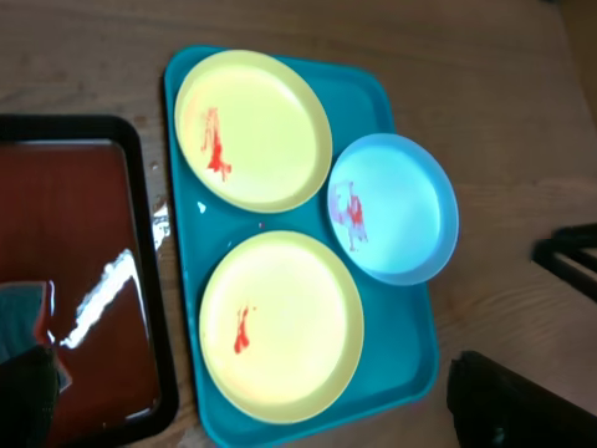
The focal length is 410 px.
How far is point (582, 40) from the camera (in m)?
0.816
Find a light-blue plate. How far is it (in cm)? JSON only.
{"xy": [394, 204], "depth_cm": 51.3}
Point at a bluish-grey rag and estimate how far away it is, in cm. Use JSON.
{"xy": [11, 316], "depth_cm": 29.6}
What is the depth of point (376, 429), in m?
0.441
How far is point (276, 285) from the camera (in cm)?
42.4
